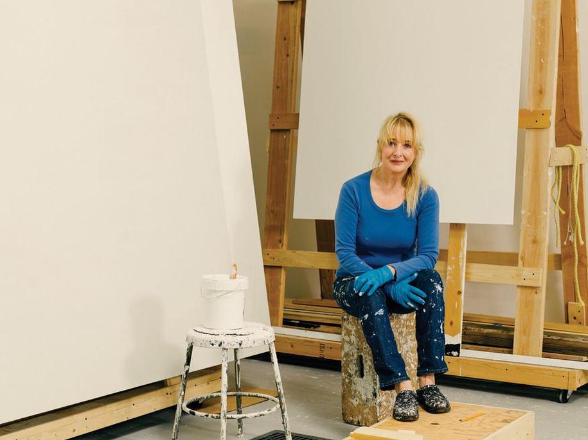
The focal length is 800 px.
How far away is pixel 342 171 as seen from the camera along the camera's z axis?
169 inches

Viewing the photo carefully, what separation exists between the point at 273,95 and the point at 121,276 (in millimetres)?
1968

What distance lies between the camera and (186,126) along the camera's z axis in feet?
11.5

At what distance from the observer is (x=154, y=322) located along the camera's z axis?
319 centimetres

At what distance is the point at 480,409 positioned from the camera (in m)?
2.98

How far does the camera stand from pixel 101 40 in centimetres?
308

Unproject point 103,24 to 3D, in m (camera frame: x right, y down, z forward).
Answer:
(-0.73, -0.76, 3.09)

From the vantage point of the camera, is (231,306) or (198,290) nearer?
(231,306)

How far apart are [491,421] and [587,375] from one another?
1299 mm

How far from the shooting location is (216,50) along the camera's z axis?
3.78m

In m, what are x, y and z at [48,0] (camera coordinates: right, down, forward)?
(-0.87, -0.78, 2.85)

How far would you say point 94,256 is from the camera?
9.69ft

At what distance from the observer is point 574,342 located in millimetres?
4001

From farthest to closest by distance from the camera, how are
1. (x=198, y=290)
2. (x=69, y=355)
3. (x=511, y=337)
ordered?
(x=511, y=337)
(x=198, y=290)
(x=69, y=355)

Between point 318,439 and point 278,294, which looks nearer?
point 318,439

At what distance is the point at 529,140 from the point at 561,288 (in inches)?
48.2

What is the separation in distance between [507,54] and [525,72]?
1.02 meters

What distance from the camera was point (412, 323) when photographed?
10.6 feet

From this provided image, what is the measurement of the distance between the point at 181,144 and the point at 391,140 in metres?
0.91

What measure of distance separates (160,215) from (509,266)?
71.6 inches

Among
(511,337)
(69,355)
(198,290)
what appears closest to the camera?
(69,355)

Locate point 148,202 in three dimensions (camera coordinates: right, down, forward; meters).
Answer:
(-0.59, -0.07, 3.23)
